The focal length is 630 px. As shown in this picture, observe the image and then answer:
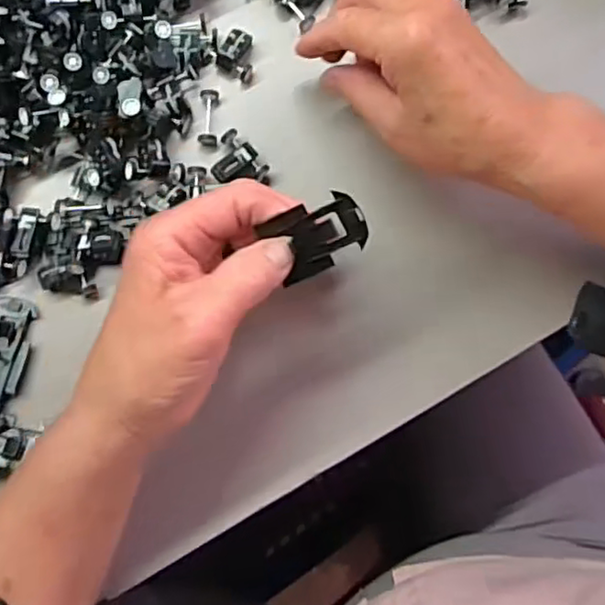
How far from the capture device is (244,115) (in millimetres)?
342

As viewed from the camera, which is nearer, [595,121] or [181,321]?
[181,321]

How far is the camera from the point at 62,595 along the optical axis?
0.273m

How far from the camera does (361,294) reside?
35.3cm

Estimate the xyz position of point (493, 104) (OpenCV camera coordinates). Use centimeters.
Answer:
(8.3, -8.8, 26.5)

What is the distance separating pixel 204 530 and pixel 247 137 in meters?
0.201

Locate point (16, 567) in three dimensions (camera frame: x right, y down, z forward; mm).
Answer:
(-111, 99, 262)

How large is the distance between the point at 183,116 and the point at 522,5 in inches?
8.25

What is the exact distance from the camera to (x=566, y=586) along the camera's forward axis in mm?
369

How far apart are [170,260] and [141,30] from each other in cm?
15.4

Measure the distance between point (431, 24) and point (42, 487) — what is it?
0.814ft

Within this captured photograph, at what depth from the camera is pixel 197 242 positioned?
25.9cm

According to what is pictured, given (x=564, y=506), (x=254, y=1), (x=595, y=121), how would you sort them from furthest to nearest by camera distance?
(x=564, y=506)
(x=254, y=1)
(x=595, y=121)

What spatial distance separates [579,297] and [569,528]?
0.913ft

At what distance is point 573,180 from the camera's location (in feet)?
0.880

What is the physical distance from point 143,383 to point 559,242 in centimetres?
22.9

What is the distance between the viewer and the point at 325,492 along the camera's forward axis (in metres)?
0.699

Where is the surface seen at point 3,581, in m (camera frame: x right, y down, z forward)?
(-0.116, 0.104, 0.261)

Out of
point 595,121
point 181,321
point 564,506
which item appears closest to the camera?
point 181,321

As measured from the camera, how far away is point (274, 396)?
1.135ft

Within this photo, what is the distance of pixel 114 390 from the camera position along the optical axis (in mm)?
252

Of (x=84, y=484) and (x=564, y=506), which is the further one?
(x=564, y=506)
